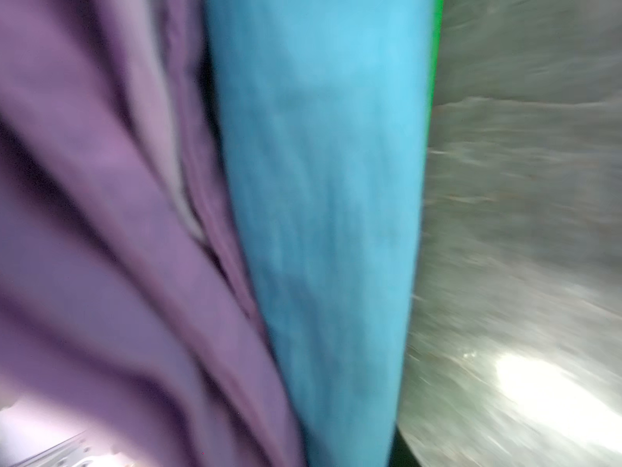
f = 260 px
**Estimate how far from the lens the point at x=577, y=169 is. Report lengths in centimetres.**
About 9.6 centimetres

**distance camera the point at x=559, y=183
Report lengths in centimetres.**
About 10.0 centimetres

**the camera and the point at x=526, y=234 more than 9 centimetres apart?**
Yep

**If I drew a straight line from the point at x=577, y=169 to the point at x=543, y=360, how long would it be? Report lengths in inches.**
About 2.9 inches

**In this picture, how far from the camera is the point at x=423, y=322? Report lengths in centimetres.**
About 15.2 centimetres

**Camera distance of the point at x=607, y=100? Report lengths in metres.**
About 0.088 metres

